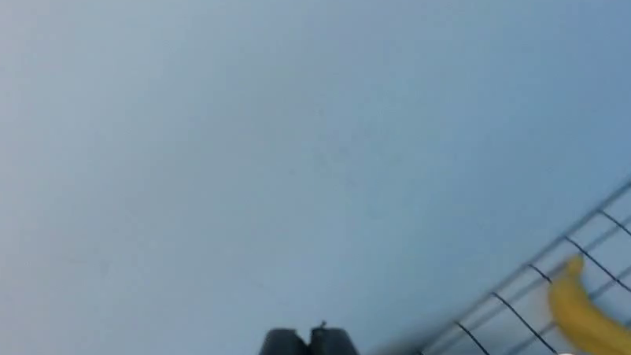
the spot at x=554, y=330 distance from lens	60.9 cm
